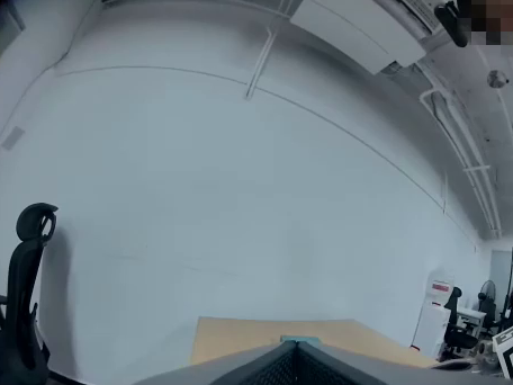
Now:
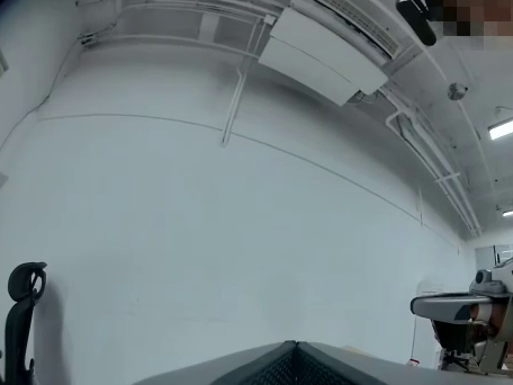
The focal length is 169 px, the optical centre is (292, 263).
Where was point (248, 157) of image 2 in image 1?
[272, 113]
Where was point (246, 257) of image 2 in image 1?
[261, 212]
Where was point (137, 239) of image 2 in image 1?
[152, 185]
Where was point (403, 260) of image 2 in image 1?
[419, 244]
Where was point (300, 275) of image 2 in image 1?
[314, 238]
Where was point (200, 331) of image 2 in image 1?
[206, 282]
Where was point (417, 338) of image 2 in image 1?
[421, 325]
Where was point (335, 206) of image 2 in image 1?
[358, 175]
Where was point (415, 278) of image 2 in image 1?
[429, 265]
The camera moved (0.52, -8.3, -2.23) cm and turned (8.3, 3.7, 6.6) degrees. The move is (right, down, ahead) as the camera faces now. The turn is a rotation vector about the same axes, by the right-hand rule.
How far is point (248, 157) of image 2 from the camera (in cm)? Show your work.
Match in image 1: (272, 113)
Lens distortion: too large to triangulate
Estimated depth ~ 94.0 cm
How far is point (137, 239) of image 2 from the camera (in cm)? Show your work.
Match in image 1: (152, 185)
Lens distortion: too large to triangulate
Estimated depth ~ 64.4 cm
